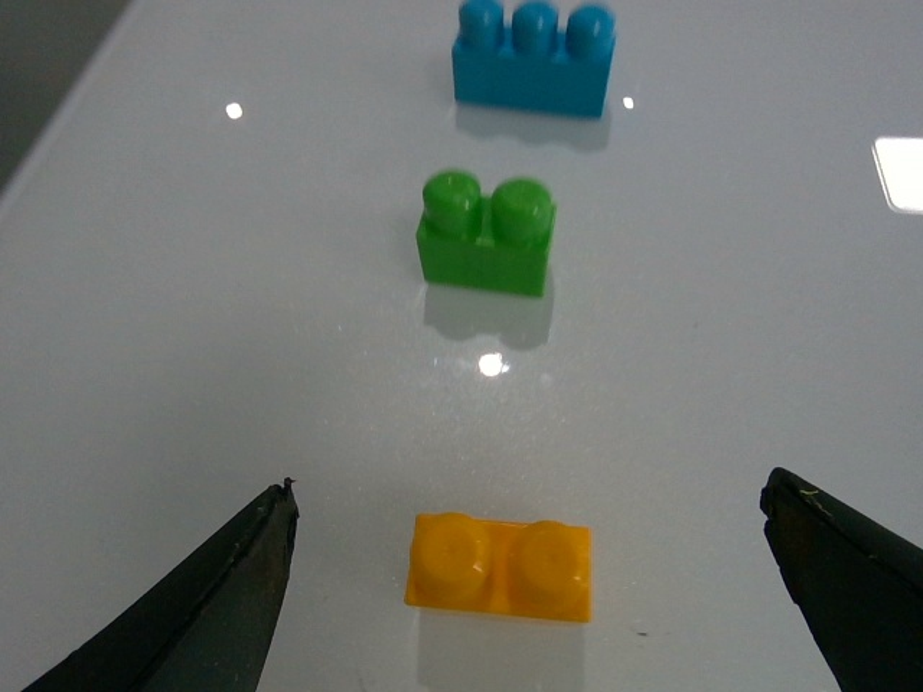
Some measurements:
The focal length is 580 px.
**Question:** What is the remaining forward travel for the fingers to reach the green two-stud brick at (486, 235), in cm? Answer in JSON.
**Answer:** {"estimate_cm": 18.6}

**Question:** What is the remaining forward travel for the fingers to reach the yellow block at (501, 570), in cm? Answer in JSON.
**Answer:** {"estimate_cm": 5.2}

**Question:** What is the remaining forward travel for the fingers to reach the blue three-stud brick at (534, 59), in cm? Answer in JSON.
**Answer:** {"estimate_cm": 30.2}

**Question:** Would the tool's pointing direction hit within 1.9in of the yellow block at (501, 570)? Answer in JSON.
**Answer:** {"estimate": false}

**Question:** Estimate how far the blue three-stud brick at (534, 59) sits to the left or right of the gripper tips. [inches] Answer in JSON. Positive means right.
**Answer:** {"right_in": 1.4}

